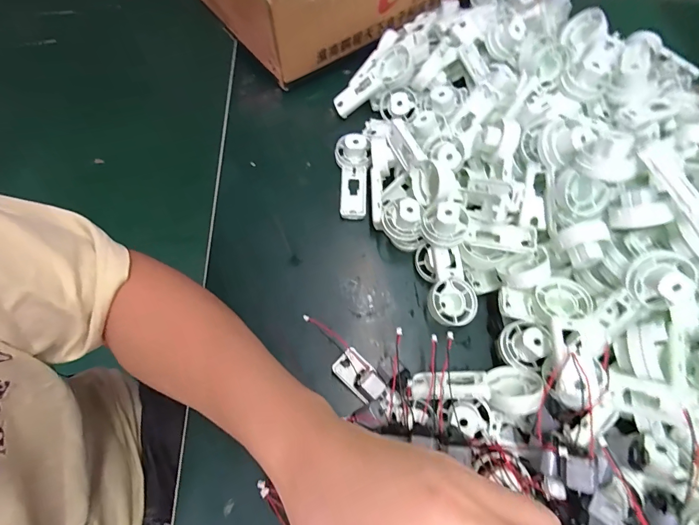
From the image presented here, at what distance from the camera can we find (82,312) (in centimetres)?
24.7

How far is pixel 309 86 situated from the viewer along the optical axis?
1.441 ft

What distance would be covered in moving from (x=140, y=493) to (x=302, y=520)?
307 millimetres

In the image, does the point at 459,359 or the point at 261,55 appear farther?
the point at 261,55

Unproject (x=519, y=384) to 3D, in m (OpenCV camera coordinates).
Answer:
(0.130, 0.093, 0.284)

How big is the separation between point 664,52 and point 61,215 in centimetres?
66.7

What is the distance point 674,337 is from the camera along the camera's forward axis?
0.862ft

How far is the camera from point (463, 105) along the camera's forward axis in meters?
0.37

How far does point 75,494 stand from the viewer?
287 mm

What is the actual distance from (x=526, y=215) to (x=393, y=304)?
5.40 inches

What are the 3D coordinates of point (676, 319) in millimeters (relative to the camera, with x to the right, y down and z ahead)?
(238, 42, 270)

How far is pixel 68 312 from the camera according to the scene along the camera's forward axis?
9.21 inches

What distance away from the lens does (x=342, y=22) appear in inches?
15.91

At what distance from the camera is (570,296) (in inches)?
11.58

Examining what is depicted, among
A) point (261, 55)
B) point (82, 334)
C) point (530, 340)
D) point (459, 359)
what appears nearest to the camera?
point (82, 334)

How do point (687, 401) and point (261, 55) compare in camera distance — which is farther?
point (261, 55)

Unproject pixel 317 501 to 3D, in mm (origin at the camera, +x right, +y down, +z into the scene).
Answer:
(-14, 105, 163)

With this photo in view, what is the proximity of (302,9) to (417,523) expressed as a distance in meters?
0.42

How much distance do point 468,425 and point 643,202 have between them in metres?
0.20

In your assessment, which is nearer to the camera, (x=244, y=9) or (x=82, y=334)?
(x=82, y=334)

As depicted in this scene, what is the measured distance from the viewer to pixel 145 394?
45.3 centimetres

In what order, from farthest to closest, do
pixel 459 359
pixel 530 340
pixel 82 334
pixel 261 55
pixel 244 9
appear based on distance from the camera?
pixel 261 55, pixel 244 9, pixel 459 359, pixel 530 340, pixel 82 334

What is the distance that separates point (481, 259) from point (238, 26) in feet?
1.19
